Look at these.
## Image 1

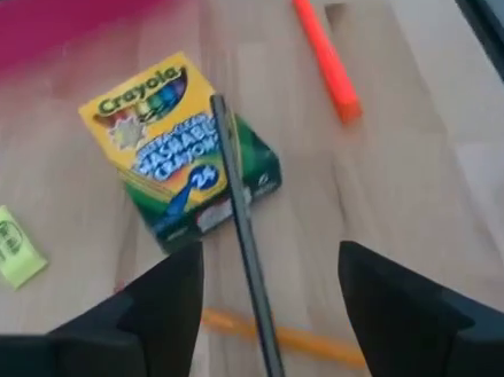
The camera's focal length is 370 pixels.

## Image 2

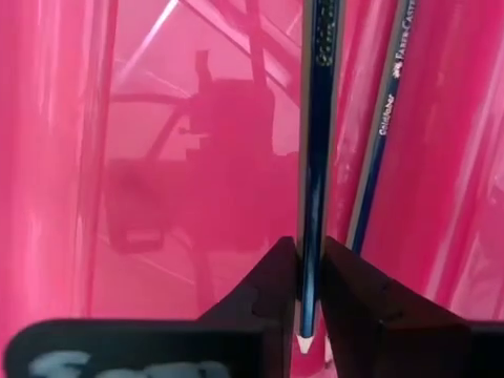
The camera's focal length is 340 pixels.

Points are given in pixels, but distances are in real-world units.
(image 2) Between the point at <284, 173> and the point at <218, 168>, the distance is 2.5 centimetres.
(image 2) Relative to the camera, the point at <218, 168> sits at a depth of 13.0 centimetres.
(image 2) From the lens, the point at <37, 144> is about 12.9 centimetres away.
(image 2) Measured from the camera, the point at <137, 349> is 3.7 centimetres away.
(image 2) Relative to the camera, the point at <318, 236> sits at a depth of 9.6 centimetres.
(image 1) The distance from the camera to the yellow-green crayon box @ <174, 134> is 19.8 centimetres.
